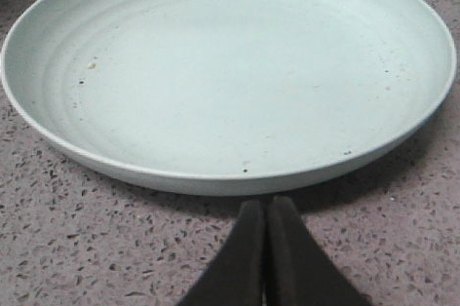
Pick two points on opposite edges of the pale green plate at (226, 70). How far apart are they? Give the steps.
Physical size ~ 18.2 cm
Edge pixels: (1, 71), (454, 71)
Apparent size = 454 - 1 = 453 px
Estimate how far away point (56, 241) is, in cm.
16.0
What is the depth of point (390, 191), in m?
0.181
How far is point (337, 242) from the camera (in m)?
0.162
